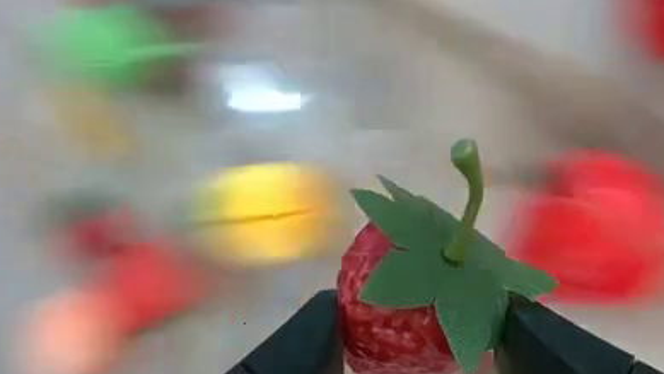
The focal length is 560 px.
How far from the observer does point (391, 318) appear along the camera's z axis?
0.303 feet

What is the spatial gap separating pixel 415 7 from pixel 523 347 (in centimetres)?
22.6

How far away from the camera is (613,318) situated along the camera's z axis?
0.718 ft

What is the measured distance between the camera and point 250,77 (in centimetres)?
32.6

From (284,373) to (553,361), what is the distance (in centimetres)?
3.7

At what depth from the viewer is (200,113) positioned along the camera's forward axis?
13.45 inches

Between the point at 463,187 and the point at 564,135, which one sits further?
the point at 463,187

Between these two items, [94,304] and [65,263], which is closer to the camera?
[94,304]

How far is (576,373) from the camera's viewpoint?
69 millimetres

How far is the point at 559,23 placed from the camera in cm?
24.3

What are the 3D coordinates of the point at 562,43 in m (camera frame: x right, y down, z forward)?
(0.102, -0.063, 0.241)

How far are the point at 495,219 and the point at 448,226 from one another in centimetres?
14.8

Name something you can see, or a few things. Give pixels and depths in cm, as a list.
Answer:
- small red strawberry [408,327]: 9.2 cm

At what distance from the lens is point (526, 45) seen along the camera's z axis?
249 millimetres

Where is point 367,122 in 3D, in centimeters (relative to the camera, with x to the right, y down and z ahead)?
(1.9, -3.3, 28.6)

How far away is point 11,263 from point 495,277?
0.415 metres

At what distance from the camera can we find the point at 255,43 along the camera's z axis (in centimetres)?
32.7

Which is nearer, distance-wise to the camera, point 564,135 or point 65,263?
point 564,135
